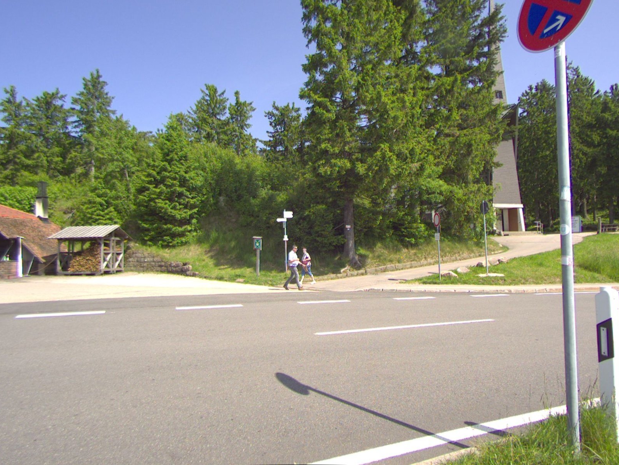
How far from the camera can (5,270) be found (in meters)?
22.4

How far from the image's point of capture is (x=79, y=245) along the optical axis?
24.4m

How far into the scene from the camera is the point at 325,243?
2051 cm

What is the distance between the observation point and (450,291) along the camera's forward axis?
40.1 feet

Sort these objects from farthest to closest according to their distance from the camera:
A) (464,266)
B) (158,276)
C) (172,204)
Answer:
(172,204) > (158,276) > (464,266)

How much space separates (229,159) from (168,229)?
6.53 metres

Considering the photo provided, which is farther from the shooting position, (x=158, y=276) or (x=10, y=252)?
(x=10, y=252)

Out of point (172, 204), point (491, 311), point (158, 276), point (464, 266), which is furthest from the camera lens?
point (172, 204)

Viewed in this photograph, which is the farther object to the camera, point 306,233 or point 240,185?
point 240,185

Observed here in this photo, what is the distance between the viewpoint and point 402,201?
2523 centimetres

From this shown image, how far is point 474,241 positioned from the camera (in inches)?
1043

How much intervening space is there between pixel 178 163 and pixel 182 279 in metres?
10.0

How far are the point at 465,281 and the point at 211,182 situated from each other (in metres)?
17.6

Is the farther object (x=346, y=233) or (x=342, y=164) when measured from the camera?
(x=346, y=233)

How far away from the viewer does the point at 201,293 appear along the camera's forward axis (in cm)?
1195

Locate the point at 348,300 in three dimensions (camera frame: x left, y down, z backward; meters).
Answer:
(-1.01, 1.67, -9.84)

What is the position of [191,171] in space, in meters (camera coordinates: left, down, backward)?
(8.37, -4.16, -26.84)

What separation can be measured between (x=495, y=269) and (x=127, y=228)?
23402mm

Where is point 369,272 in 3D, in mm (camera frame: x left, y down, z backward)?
(-3064, 1955, -19590)

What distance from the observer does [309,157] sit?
745 inches

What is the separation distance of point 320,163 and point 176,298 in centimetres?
1044

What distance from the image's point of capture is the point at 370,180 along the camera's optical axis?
19494 millimetres

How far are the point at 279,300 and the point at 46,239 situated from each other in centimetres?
2234
